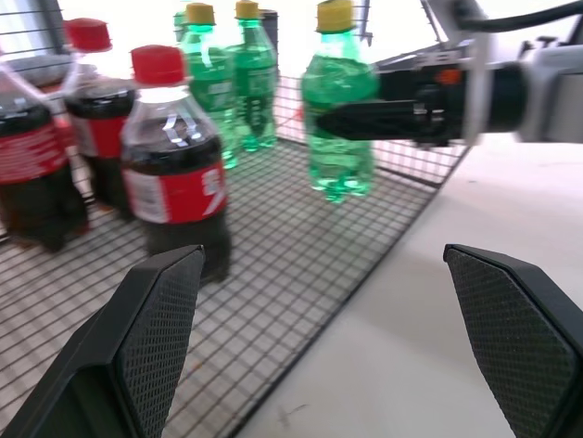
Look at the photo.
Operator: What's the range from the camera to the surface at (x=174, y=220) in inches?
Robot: 8.8 inches
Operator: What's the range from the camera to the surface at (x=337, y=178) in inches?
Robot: 12.8 inches
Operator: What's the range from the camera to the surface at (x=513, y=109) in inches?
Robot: 9.3 inches
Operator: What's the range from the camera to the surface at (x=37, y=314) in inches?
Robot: 9.9 inches
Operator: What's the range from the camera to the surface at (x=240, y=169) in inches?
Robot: 16.6 inches
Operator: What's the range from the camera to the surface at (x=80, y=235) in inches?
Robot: 12.6 inches
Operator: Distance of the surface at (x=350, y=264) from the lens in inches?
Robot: 11.5 inches
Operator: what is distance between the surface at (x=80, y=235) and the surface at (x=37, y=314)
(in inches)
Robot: 3.4 inches
